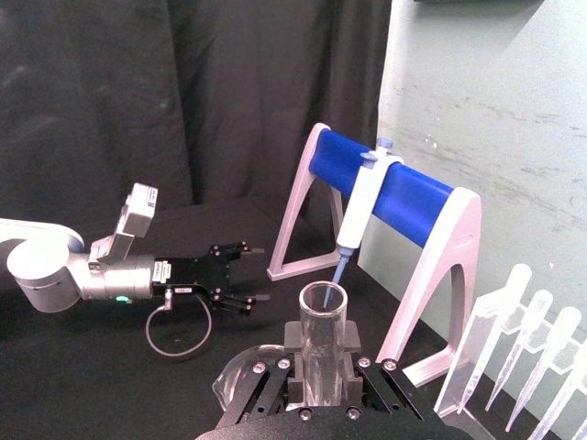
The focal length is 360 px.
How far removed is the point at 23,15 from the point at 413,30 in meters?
0.767

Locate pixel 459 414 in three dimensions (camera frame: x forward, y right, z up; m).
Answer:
(0.431, 0.201, -0.234)

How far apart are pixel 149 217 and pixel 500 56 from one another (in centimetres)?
69.2

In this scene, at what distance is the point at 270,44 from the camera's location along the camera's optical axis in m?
0.790

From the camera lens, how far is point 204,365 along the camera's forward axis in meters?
0.482

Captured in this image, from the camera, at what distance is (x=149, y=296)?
0.452 metres

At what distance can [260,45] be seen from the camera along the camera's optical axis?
2.574 ft

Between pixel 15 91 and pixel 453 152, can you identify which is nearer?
pixel 15 91

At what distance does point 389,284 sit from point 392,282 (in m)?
0.017

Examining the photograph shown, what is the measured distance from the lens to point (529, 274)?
314 mm

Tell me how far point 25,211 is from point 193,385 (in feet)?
1.835

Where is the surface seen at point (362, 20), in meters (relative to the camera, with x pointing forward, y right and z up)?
(0.811, 0.158, 0.453)

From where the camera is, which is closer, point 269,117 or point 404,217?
point 404,217

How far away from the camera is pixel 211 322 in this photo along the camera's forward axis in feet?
1.801

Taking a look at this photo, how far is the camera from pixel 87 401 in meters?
0.427

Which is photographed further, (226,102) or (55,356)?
(226,102)

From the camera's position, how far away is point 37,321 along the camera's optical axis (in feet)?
1.738
